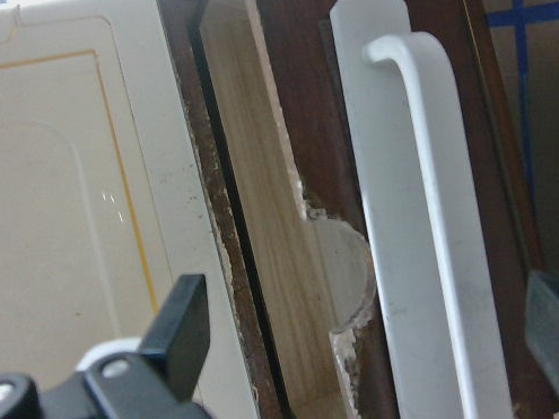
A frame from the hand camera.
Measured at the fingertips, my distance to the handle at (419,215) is 2.6 cm.
